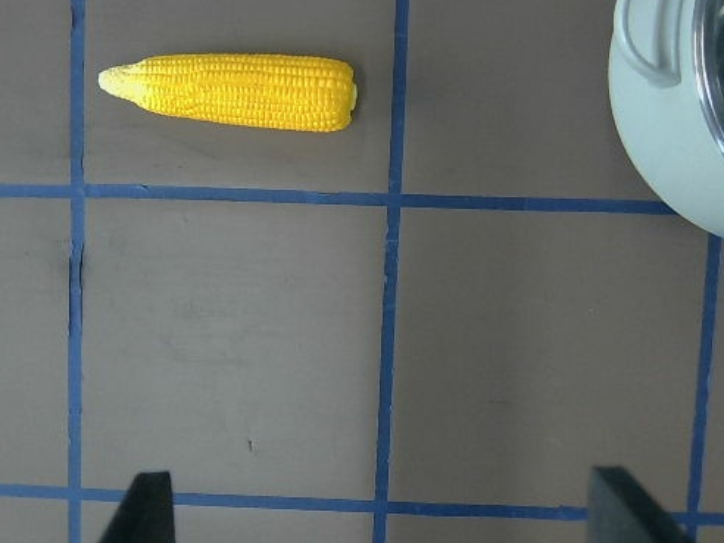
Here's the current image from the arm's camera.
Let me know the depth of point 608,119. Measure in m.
Close to 0.508 metres.
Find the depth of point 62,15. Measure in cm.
Roughly 48.8 centimetres from the viewpoint.
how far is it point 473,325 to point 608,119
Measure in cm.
Estimated: 18.2 centimetres.
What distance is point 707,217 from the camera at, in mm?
It's 450 millimetres away.
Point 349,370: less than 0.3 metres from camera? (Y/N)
N
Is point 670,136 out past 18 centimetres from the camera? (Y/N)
Y
